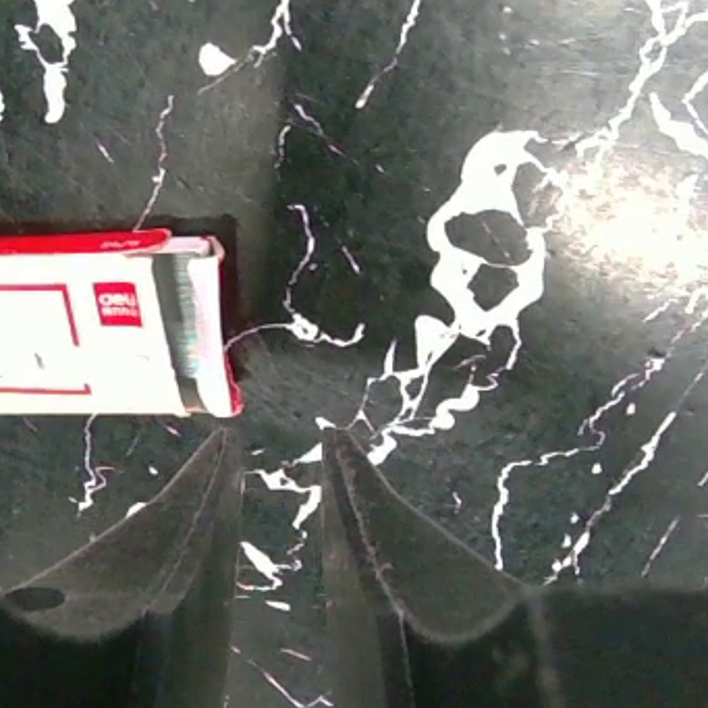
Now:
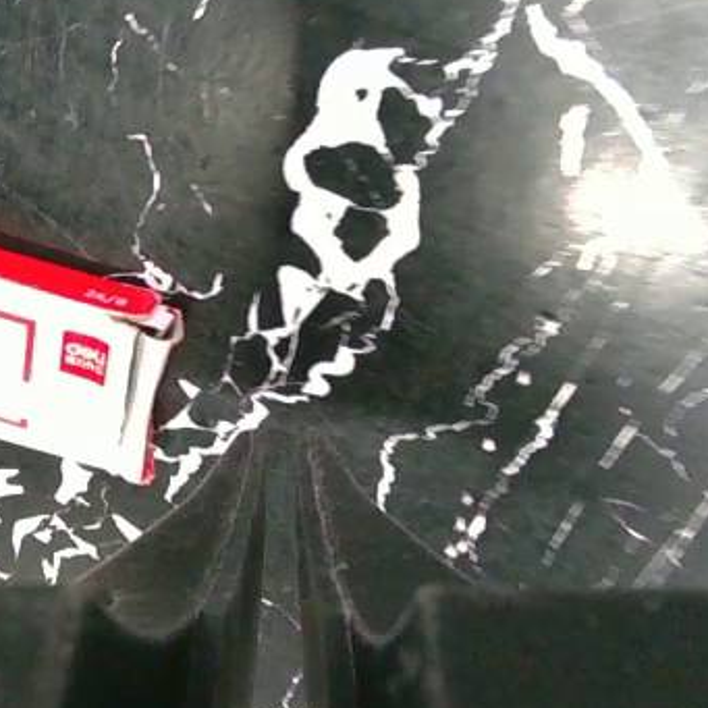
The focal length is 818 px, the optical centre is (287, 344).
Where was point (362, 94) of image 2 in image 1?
[500, 169]
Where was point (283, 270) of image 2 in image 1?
[420, 320]
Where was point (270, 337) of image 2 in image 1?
[404, 378]
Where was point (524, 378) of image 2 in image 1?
[630, 409]
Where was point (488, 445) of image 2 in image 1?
[596, 468]
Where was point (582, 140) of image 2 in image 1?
[690, 204]
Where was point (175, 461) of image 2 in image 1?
[305, 492]
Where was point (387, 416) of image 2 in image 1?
[505, 445]
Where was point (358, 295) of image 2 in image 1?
[485, 340]
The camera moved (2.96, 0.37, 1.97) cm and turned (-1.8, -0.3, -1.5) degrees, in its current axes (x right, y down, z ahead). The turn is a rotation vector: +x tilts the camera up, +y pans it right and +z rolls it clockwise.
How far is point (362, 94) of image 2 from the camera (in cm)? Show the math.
Match in image 1: (500, 169)
Lens distortion: small
Corrected for the turn = (500, 169) rotated by (1.8, 0.3, 1.5) degrees = (511, 147)
Disparity in x = 511 - 362 = 149 px
Pixels from centre = 511 - 287 = 224 px
Depth = (focal length * move right - pixels from centre * move ahead) / disparity = (818 * 2.96 - 224 * 1.97) / 149 = (2421.28 - 441.28) / 149 = 1980 / 149 = 13.3 cm
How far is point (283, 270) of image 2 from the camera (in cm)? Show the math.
Match in image 1: (420, 320)
Lens distortion: small
Corrected for the turn = (420, 320) rotated by (1.8, 0.3, 1.5) degrees = (426, 298)
Disparity in x = 426 - 283 = 143 px
Pixels from centre = 426 - 287 = 139 px
Depth = (focal length * move right - pixels from centre * move ahead) / disparity = (818 * 2.96 - 139 * 1.97) / 143 = (2421.28 - 273.83) / 143 = 2147.45 / 143 = 15.0 cm
